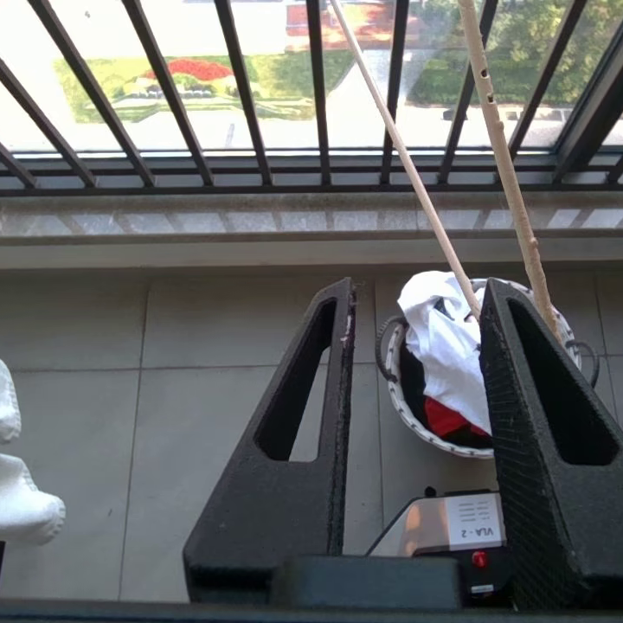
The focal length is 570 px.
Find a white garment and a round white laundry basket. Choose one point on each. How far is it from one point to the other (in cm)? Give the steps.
White garment: at (442, 336), depth: about 109.1 cm
Round white laundry basket: at (450, 448), depth: about 109.2 cm
Offset in the image plane: about 21.8 cm
Depth offset = 109.2 - 109.1 = 0.1 cm
Straight-line distance = sqrt(offset in the image plane^2 + depth offset^2) = sqrt(21.8^2 + 0.1^2) = 21.8 cm
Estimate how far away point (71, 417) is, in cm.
142.3
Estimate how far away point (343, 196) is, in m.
1.314
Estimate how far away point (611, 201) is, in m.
1.324
